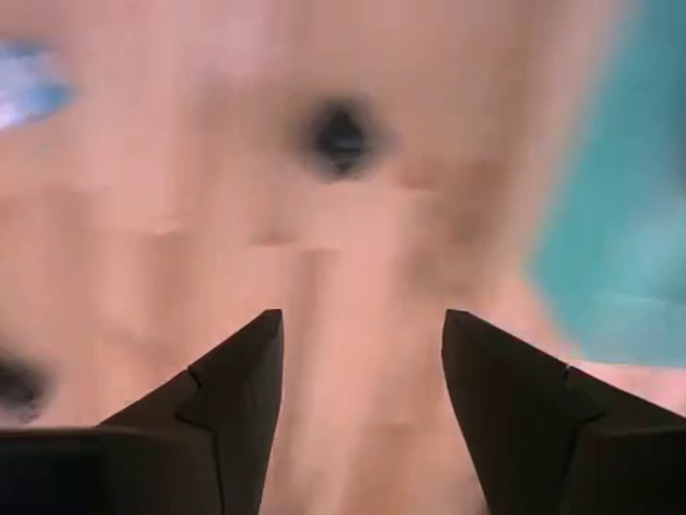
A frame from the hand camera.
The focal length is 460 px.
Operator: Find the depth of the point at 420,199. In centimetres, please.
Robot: I'd estimate 25.9 cm.
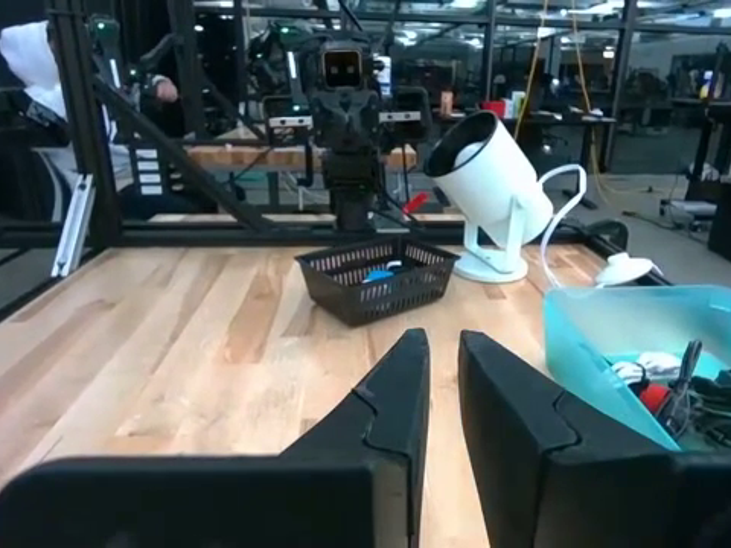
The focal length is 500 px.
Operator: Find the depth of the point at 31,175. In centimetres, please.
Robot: I'd estimate 310.1 cm.
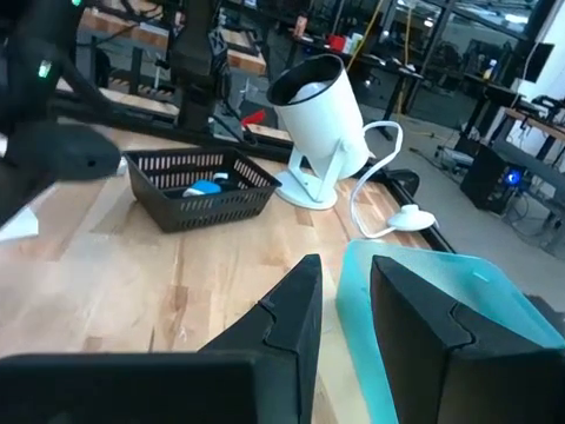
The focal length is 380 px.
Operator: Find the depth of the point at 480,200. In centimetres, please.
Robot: I'd estimate 312.7 cm.
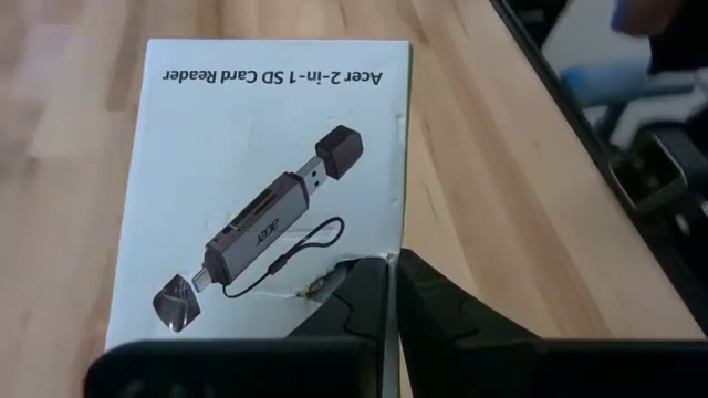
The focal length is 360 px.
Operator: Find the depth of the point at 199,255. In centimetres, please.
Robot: I'd estimate 10.5 cm.
